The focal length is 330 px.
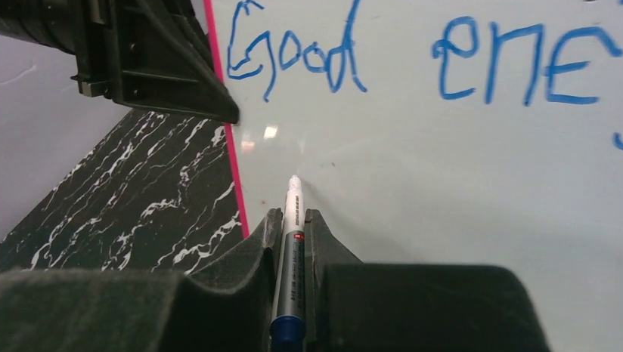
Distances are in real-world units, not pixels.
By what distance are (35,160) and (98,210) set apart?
20.6cm

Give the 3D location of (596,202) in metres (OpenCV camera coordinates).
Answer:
(0.129, 0.012, 0.146)

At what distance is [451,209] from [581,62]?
0.09m

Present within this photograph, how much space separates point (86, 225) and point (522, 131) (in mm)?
564

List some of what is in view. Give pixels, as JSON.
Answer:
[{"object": "slim white-and-blue pen", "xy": [292, 250]}]

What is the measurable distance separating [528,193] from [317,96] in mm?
122

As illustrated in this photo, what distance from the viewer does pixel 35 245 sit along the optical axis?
507 mm

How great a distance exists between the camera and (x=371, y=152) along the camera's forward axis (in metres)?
0.19

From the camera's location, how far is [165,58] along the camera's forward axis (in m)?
0.22

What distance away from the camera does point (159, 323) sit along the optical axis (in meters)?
0.03

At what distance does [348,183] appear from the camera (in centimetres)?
20.6

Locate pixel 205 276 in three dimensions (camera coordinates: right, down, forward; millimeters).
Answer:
(-23, 22, 70)

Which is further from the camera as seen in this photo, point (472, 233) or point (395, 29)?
point (472, 233)

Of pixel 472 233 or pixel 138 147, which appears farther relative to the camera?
pixel 138 147

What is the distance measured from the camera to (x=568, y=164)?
146 millimetres

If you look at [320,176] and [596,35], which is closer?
[596,35]

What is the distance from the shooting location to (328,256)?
0.291 ft

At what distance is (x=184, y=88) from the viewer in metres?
0.22
